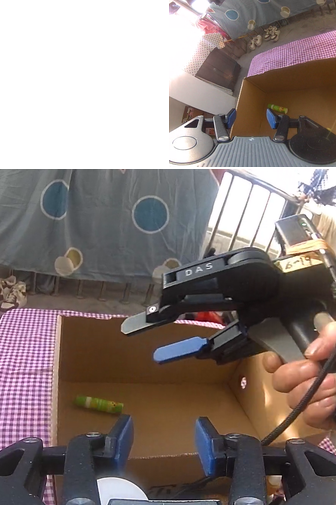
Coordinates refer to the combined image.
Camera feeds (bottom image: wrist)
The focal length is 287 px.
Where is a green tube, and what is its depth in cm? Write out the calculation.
Position in the image: (100, 404)
Edge pixels: (75, 399), (122, 409)
Size in pixels = sqrt((122 - 75)^2 + (409 - 399)^2) = 48 px
True size ≈ 6.3 cm
Distance from the camera = focal length * true size / size in pixels = 287 * 6.3 / 48 = 37.7 cm
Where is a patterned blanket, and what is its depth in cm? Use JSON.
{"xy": [58, 201], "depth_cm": 120.3}
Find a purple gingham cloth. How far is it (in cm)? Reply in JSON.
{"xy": [12, 371], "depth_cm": 37.2}
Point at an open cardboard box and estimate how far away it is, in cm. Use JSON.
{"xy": [96, 349], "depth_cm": 37.0}
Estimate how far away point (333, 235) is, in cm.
165.4
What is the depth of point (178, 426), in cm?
37.8
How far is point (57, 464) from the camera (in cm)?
9.2
